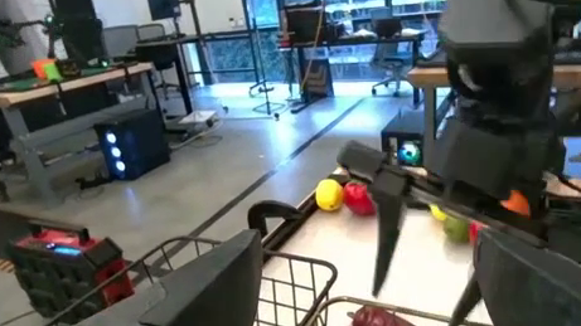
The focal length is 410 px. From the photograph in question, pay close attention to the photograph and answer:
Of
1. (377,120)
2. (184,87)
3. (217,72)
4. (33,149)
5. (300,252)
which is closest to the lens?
(300,252)

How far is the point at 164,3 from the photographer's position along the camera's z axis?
12.982ft

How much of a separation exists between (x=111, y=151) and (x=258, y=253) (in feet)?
12.144

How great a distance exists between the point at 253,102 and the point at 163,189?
233.9cm

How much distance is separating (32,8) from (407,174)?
4560 millimetres

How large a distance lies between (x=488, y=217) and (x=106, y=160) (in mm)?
3691

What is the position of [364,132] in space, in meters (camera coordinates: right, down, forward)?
(0.709, -0.285, 3.836)

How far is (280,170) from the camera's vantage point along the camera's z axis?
328.1cm

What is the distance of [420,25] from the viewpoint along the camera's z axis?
4.377m

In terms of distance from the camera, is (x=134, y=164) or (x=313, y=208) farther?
(x=134, y=164)

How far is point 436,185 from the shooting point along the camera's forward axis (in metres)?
0.274

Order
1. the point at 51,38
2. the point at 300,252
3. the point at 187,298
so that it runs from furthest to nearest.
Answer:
1. the point at 51,38
2. the point at 300,252
3. the point at 187,298

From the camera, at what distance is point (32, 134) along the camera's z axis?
3.117 metres

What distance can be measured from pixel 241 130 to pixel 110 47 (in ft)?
4.829

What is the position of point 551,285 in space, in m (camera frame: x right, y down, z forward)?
(0.047, 0.022, 0.069)

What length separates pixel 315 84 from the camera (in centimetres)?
511.0

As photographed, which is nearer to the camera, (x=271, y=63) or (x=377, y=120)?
(x=377, y=120)

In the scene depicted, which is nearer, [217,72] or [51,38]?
[51,38]

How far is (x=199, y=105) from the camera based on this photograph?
5470 millimetres

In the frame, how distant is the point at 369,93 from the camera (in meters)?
5.070

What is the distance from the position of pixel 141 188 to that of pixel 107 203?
27.8cm

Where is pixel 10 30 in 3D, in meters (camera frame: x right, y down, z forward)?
(-2.096, -0.993, 3.307)

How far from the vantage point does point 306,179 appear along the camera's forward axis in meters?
3.053
